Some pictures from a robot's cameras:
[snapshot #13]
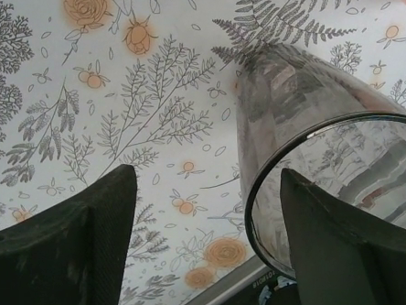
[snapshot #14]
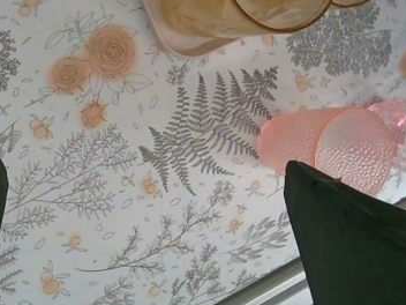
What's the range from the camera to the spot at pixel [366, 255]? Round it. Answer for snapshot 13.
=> 7 cm
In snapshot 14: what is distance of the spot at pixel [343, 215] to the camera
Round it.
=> 11 cm
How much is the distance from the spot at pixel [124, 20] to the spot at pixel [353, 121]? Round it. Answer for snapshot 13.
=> 17 cm
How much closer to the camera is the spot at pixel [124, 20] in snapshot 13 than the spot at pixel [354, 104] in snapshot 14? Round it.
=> 26 cm
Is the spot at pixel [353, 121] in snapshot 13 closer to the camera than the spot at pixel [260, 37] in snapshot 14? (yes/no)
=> Yes
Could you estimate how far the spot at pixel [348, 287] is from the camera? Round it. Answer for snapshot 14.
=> 11 cm
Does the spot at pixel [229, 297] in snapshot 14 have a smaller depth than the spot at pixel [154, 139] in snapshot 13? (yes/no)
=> No
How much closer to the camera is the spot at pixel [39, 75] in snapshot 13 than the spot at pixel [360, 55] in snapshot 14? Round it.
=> 24 cm
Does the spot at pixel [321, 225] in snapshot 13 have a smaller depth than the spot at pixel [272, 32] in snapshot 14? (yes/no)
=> Yes
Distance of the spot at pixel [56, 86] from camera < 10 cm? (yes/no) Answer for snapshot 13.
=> No
